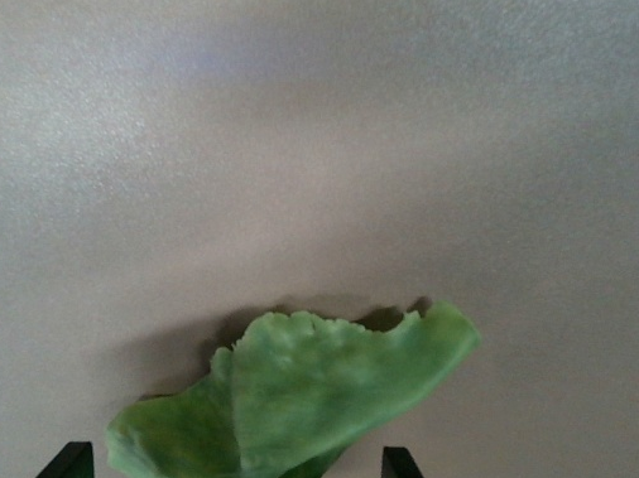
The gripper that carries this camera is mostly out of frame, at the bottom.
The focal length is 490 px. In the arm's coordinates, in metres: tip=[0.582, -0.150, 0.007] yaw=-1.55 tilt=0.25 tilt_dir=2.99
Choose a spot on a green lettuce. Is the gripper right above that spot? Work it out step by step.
Green lettuce: pixel (278, 425)
Where the gripper would land: (238, 470)
Error right in the picture ≈ 0.015 m
Error up in the picture ≈ 0.034 m
Picture right, in the arm's axes = (cos(yaw), sin(yaw)) = (cos(-1.55), sin(-1.55)) = (0.021, -1.000)
Picture up, in the arm's axes = (-sin(yaw), cos(yaw)) = (1.000, 0.021)
Move = error right · picture right + error up · picture up = 0.015 · (0.021, -1.000) + 0.034 · (1.000, 0.021) = (0.034, -0.014) m
Goal = tip + move = (0.582, -0.150) + (0.034, -0.014) = (0.616, -0.164) m
Length of the move = √(0.034² + (-0.014)²) = 0.037 m
Lined up (within 0.02 m)? 0.037 ≥ 0.02, so no
